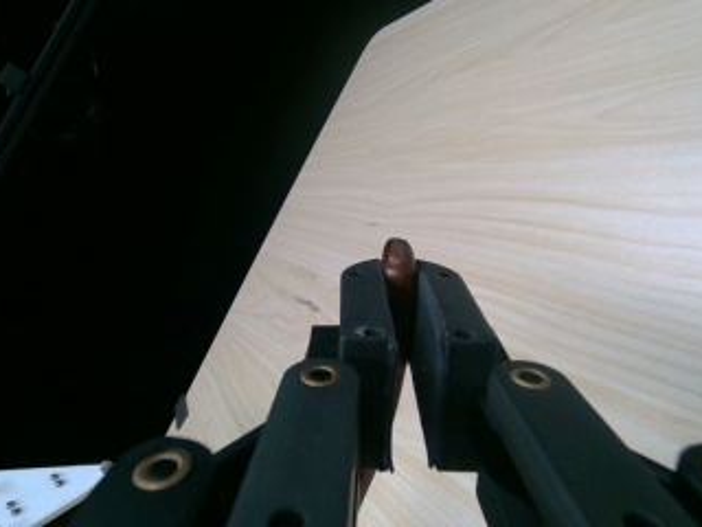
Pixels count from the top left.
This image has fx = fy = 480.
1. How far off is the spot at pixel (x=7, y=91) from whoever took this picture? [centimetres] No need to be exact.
89 cm
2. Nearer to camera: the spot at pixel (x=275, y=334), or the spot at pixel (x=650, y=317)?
the spot at pixel (x=650, y=317)
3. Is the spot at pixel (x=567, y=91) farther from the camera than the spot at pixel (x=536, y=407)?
yep
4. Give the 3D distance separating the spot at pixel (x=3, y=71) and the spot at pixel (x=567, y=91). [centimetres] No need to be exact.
102 cm
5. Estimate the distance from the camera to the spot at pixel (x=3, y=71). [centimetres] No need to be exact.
89 cm
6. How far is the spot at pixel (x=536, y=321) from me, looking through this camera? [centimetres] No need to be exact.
22 cm
